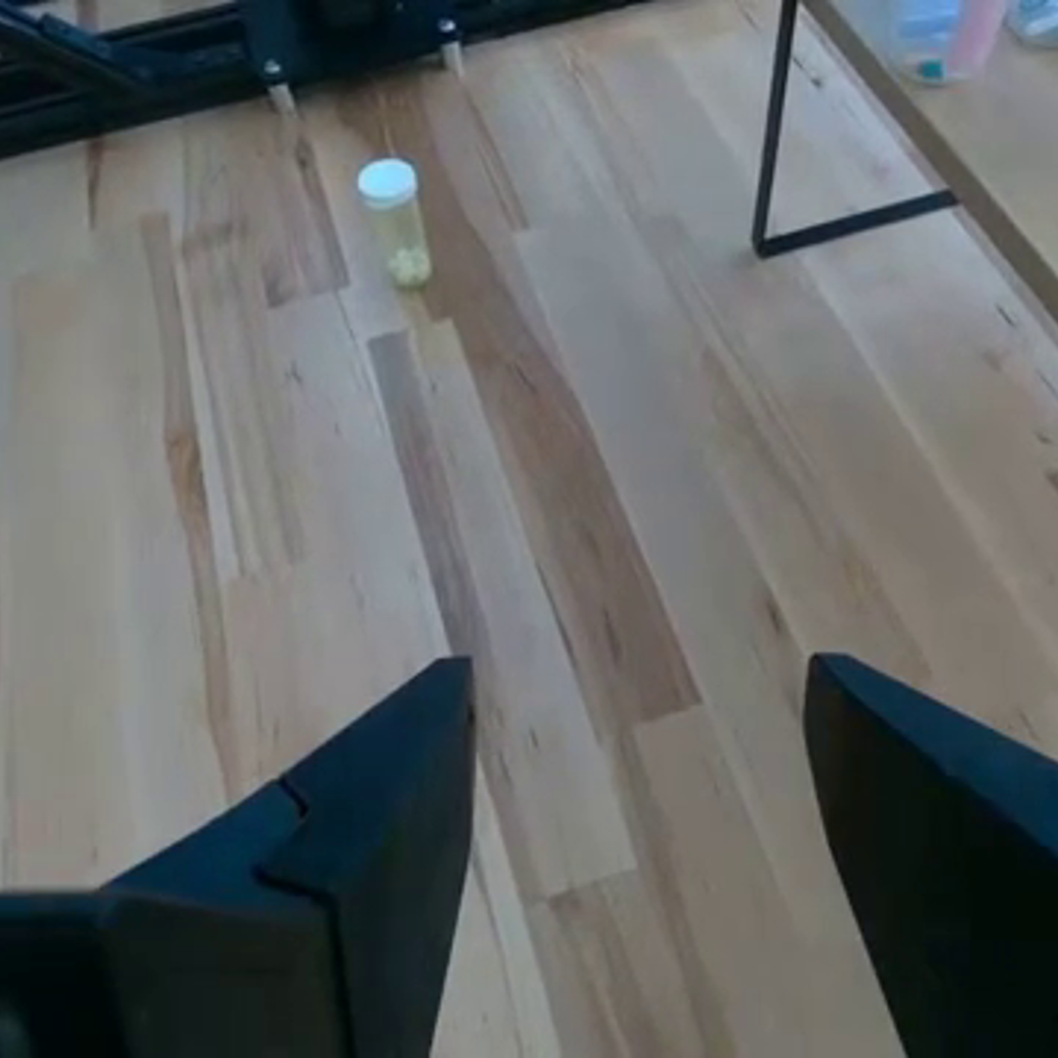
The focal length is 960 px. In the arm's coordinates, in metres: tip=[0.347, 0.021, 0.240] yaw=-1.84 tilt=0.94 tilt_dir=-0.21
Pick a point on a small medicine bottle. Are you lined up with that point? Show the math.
Small medicine bottle: pixel (386, 177)
Where the gripper would land if lowered straight down: (659, 995)
Error right in the picture ≈ -0.110 m
Error up in the picture ≈ 0.339 m
Picture right, in the arm's axes = (cos(yaw), sin(yaw)) = (cos(-1.84), sin(-1.84)) = (-0.266, -0.964)
Picture up, in the arm's axes = (-sin(yaw), cos(yaw)) = (0.964, -0.266)
Move = error right × picture right + error up × picture up = -0.110 × (-0.266, -0.964) + 0.339 × (0.964, -0.266) = (0.356, 0.016) m
New position = tip + move = (0.347, 0.021) + (0.356, 0.016) = (0.703, 0.037) m
Distance to move = √(0.356² + 0.016²) = 0.356 m
Lined up (within 0.02 m)? 0.356 ≥ 0.02, so no
